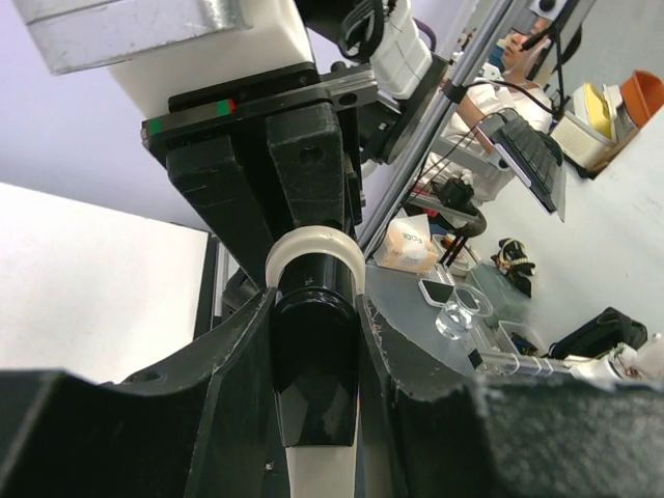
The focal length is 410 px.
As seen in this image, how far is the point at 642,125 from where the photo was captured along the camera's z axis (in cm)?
206.2

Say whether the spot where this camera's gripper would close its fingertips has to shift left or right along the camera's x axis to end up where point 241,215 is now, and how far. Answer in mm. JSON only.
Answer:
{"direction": "left", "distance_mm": 24}

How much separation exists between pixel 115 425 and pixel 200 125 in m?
0.105

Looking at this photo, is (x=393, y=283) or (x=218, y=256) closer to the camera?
(x=218, y=256)

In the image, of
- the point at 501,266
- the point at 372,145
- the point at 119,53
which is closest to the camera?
the point at 119,53

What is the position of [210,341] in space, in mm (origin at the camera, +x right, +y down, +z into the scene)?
(-28, 20, 94)

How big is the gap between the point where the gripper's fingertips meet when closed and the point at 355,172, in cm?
6.0

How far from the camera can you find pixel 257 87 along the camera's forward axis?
123 millimetres

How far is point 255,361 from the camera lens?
0.083m

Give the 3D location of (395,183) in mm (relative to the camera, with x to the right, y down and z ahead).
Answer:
(123, -132, 763)

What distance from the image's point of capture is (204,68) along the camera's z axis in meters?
0.117

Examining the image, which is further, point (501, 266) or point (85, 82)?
point (501, 266)

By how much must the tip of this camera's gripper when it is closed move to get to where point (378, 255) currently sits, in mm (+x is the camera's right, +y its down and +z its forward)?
(111, -13, 754)

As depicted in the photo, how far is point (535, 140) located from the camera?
0.731 meters

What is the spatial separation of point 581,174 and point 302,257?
2.675m

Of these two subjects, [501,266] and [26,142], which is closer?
[26,142]

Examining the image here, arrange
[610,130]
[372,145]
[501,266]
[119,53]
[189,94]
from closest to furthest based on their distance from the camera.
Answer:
[119,53]
[189,94]
[372,145]
[610,130]
[501,266]

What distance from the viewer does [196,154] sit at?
119 mm

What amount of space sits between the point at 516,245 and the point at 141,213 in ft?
7.834

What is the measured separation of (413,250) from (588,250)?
71.20 inches

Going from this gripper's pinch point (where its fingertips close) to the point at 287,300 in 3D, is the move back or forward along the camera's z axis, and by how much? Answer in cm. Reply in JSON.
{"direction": "back", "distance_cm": 3.5}

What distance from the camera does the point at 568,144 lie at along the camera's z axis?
7.661ft

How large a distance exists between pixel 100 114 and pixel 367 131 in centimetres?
46.2

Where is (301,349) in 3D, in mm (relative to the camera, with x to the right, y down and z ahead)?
(-6, 21, 92)

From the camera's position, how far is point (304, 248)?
5.48 inches

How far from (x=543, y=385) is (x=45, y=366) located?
1.848ft

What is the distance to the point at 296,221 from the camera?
0.143 meters
